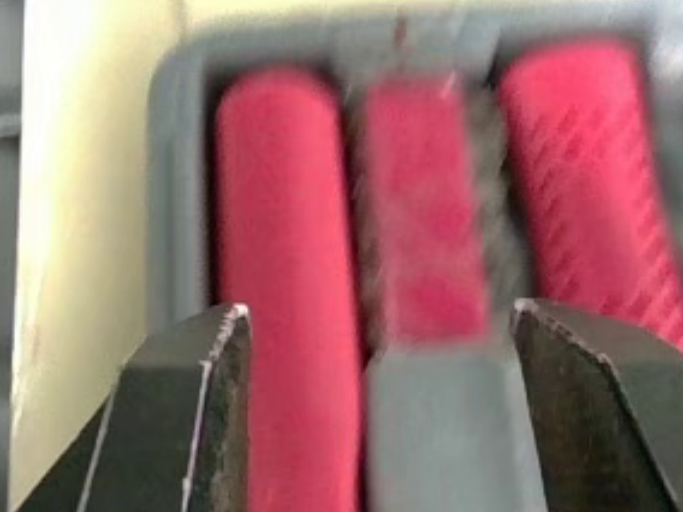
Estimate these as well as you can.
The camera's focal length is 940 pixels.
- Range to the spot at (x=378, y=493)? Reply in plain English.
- Its depth is about 133mm.
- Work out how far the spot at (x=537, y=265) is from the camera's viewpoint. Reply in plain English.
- It's 152mm away.
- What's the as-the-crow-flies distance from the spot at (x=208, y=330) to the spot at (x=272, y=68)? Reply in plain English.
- Best guess: 83mm.
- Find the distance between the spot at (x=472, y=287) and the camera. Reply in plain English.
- Somewhere near 144mm.
